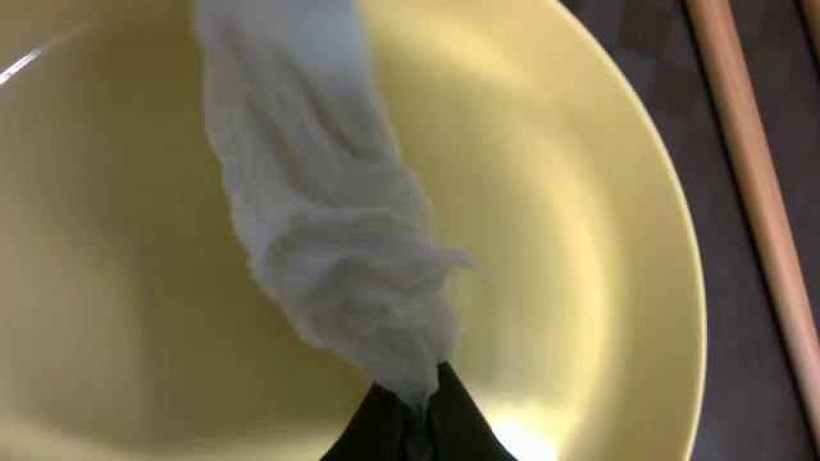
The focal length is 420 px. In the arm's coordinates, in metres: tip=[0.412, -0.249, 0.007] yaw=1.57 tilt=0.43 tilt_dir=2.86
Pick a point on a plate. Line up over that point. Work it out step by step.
Plate: pixel (160, 369)
Going straight down, the gripper lands at: (406, 369)
Offset right in the picture ≈ -0.057 m
Offset up in the picture ≈ 0.002 m
Picture right, in the arm's axes = (cos(yaw), sin(yaw)) = (cos(1.57), sin(1.57)) = (0.001, 1.000)
Picture up, in the arm's axes = (-sin(yaw), cos(yaw)) = (-1.000, 0.001)
Move = offset right × picture right + offset up × picture up = -0.057 × (0.001, 1.000) + 0.002 × (-1.000, 0.001) = (-0.002, -0.057) m
Goal = tip + move = (0.412, -0.249) + (-0.002, -0.057) = (0.410, -0.306) m
Length of the move = √((-0.002)² + (-0.057)²) = 0.057 m
Lined up already (within 0.02 m)? 0.057 ≥ 0.02, so no
